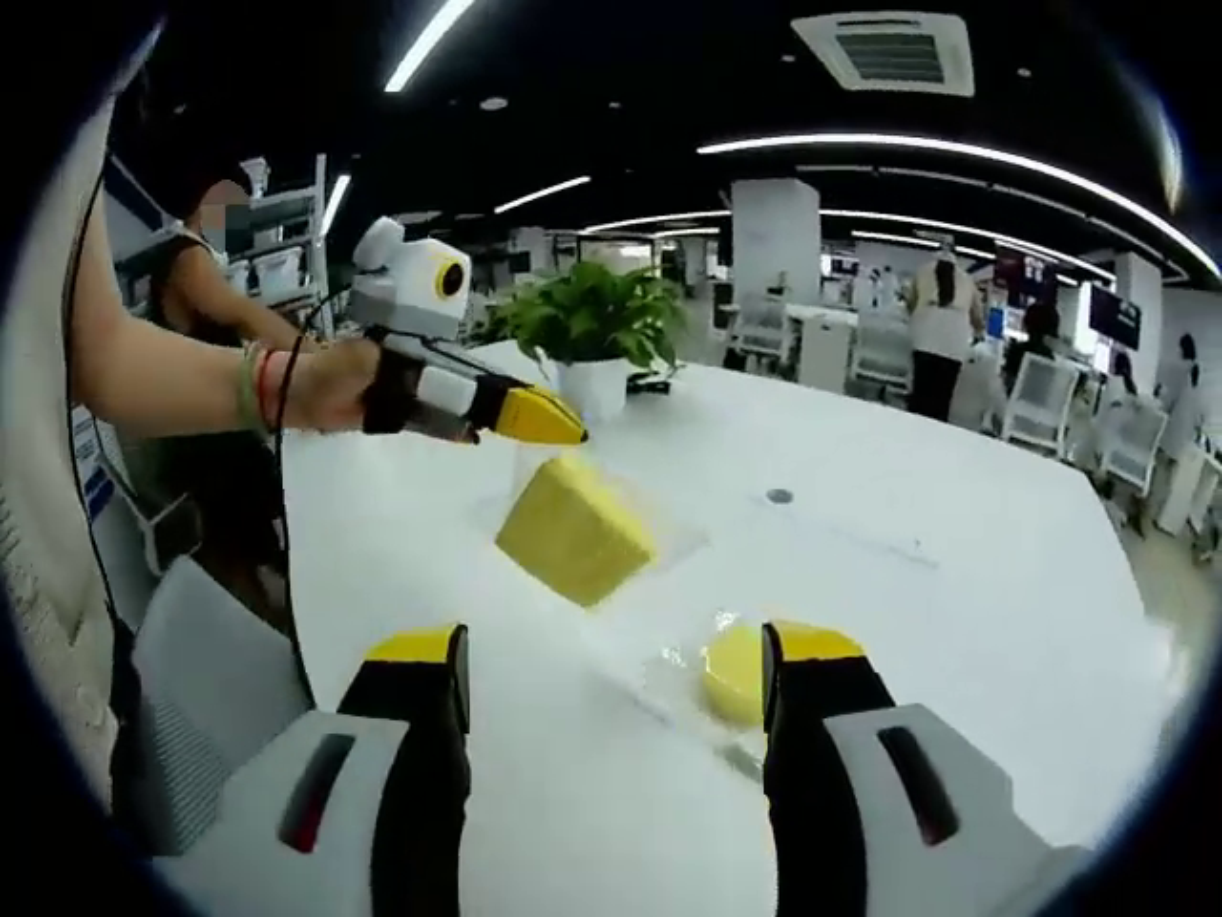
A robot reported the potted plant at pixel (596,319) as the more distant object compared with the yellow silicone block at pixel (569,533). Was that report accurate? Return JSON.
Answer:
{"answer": "yes"}
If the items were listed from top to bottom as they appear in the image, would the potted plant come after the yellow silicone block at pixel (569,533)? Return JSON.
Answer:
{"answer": "no"}
